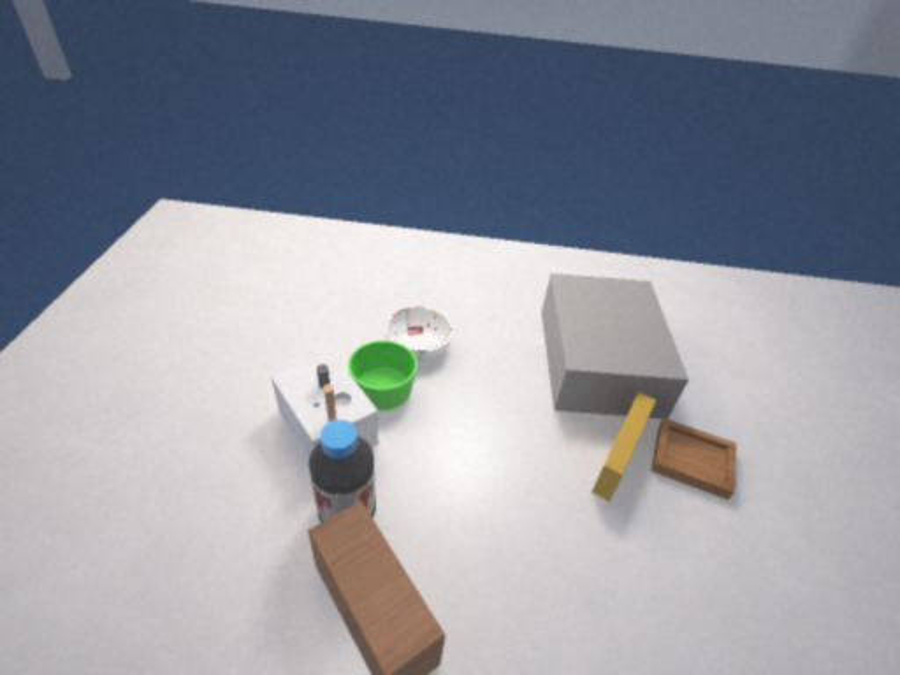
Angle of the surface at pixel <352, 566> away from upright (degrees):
90°
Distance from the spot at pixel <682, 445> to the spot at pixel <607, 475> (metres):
0.13 m
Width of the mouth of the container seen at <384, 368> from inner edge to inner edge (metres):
0.07 m
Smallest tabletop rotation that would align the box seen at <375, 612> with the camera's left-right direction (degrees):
55°
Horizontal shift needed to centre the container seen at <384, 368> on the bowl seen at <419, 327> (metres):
0.09 m
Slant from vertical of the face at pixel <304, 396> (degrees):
89°
